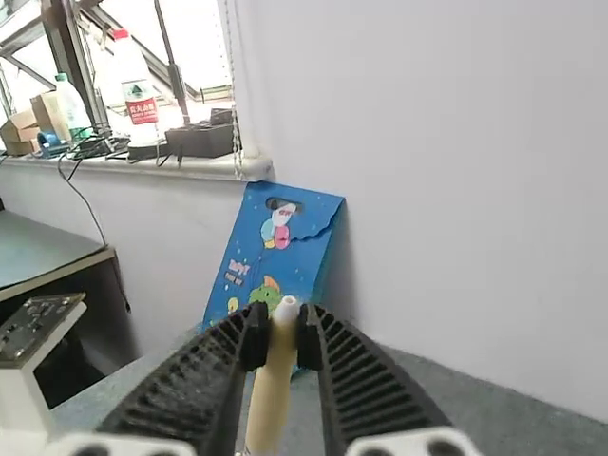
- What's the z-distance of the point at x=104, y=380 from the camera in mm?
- It's roughly 635 millimetres from the lens.
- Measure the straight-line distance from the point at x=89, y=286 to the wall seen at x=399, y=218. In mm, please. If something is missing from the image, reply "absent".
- Approximately 1208 millimetres.
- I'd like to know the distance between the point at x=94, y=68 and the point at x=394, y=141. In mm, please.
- Best guess: 1342 millimetres.
